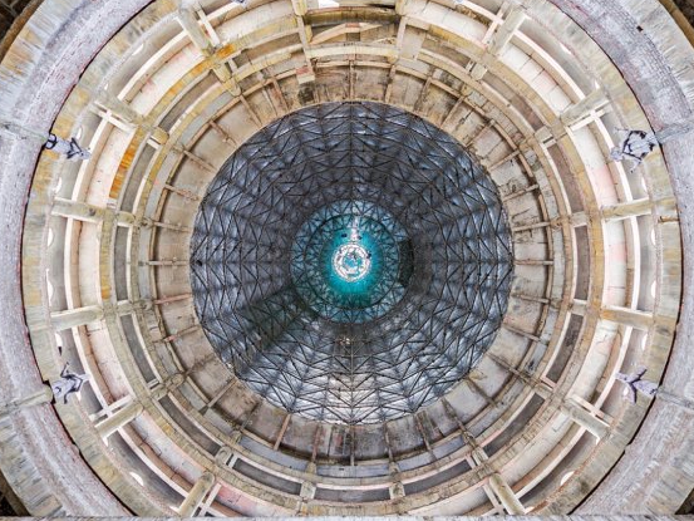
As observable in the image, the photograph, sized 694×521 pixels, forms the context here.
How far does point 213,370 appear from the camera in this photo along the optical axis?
20.1 meters

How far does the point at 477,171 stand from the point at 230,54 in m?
10.5

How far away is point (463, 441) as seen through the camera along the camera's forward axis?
19.5m

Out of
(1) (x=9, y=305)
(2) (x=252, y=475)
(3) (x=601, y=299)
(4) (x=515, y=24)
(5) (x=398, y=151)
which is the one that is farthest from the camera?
(5) (x=398, y=151)

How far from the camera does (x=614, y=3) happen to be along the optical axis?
413 inches

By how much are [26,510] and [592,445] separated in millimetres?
16358

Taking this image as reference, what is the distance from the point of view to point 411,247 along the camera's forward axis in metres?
26.7

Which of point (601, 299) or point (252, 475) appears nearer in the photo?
point (601, 299)

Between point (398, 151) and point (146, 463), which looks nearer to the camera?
point (146, 463)

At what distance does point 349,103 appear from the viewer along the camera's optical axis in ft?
63.0

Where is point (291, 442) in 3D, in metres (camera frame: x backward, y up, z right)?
(-20.35, -7.68, -2.34)

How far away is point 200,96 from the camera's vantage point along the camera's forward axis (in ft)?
53.8

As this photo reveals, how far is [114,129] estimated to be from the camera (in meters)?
15.5

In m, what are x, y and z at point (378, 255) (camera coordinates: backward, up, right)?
(-27.31, 0.29, 1.77)

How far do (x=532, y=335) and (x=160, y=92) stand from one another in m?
16.1

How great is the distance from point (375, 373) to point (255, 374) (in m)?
5.69

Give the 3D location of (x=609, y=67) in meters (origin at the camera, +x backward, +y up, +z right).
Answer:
(-11.50, 4.60, 6.23)

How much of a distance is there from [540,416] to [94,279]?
53.7ft

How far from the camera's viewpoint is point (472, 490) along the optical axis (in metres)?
18.3

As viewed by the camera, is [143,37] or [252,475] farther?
[252,475]

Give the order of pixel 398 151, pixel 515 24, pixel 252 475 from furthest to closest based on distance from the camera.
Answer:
pixel 398 151 > pixel 252 475 > pixel 515 24

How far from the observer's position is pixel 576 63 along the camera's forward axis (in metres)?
13.6

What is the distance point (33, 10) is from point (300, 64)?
8501 mm
